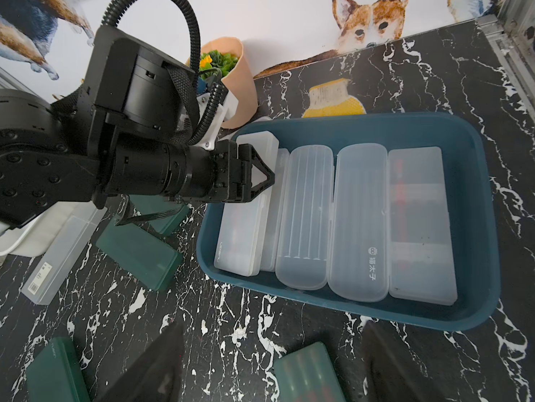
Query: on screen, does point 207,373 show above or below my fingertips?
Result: Below.
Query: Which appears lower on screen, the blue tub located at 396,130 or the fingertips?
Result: The fingertips.
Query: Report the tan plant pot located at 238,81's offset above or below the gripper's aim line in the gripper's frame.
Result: Up 64 mm.
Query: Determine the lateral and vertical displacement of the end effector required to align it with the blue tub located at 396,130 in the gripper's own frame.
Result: Right 179 mm, up 9 mm.
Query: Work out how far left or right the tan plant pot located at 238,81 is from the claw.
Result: Left 68 mm.
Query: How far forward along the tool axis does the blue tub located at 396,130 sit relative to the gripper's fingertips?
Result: 295 mm.
